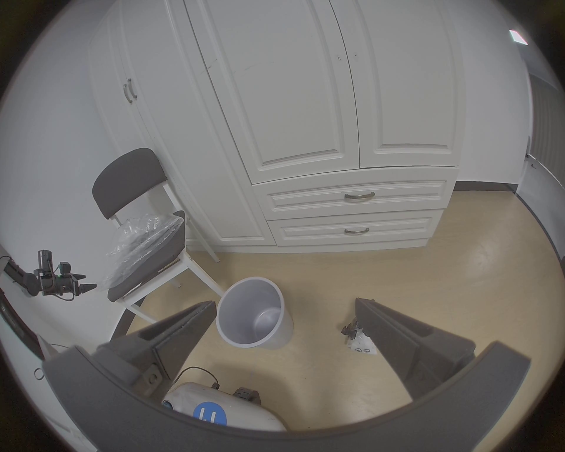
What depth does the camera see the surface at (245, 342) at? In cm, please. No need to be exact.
42 centimetres.

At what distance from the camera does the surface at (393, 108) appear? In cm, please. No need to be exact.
31 centimetres.

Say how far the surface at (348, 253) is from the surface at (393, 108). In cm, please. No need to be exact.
65 centimetres.

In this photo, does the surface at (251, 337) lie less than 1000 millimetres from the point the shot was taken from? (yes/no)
Yes.

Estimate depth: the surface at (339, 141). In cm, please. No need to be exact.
42 centimetres.

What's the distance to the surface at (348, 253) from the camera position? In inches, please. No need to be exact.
29 inches.

